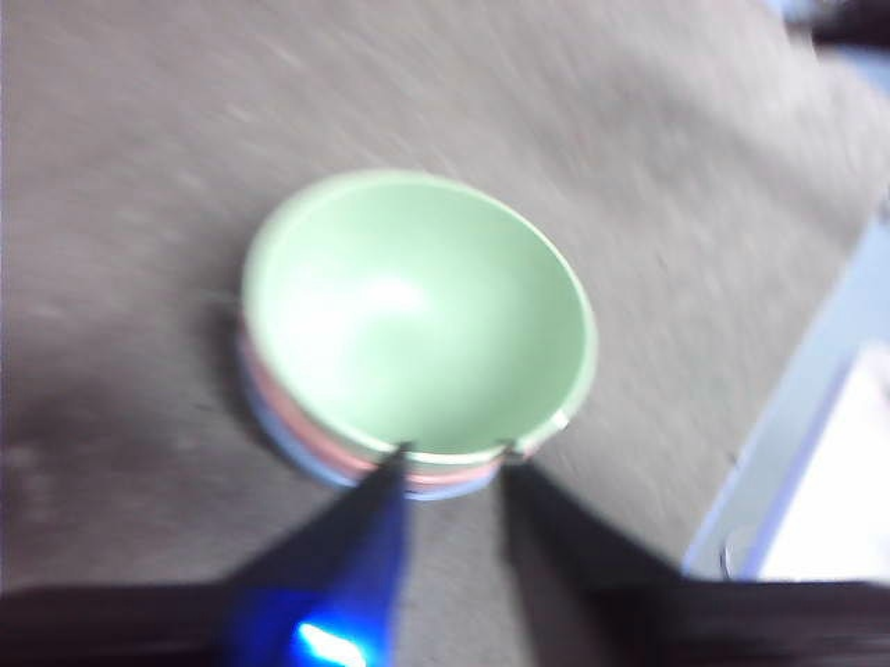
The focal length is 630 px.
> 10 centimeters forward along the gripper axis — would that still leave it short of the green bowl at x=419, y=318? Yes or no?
yes
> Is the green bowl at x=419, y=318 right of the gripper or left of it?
left
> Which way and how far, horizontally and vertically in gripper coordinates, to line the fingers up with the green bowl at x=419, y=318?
left by 2.1 centimeters and down by 4.6 centimeters
